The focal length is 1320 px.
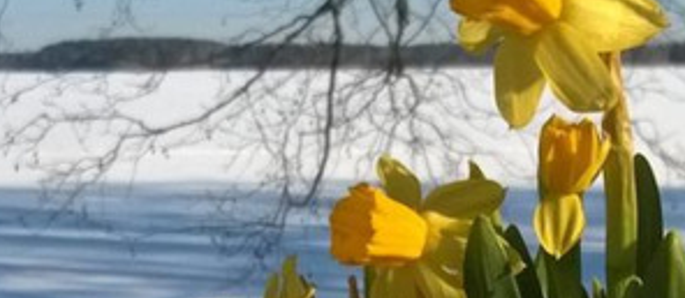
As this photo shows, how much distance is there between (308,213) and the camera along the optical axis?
2661 mm

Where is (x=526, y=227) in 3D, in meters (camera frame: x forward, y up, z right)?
(4.96, -0.30, 0.69)

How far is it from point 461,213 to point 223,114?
194cm

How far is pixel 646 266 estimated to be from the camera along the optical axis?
51cm

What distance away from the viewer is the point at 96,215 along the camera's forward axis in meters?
5.29

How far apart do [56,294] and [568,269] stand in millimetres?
3372

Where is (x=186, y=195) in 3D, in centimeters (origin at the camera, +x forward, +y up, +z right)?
(609, -22, -73)

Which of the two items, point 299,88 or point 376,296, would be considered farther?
point 299,88

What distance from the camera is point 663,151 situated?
236 cm

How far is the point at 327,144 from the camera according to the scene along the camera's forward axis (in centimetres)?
246

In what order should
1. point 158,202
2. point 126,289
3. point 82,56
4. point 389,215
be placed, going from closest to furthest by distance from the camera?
point 389,215
point 82,56
point 126,289
point 158,202

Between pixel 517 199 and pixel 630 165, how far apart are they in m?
5.52

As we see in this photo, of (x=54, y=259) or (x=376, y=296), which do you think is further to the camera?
(x=54, y=259)

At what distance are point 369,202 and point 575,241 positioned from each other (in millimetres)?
88

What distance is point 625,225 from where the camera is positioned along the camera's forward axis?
517 millimetres

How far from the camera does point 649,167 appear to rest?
51 centimetres

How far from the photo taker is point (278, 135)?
2.49m

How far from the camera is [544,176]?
0.50m

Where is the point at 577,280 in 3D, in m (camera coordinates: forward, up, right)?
(0.53, -0.05, 0.09)

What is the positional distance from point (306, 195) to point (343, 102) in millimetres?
204

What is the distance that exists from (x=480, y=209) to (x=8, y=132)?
5.95 feet

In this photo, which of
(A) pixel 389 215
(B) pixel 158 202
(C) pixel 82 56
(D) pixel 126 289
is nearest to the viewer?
(A) pixel 389 215

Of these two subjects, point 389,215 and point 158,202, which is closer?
point 389,215
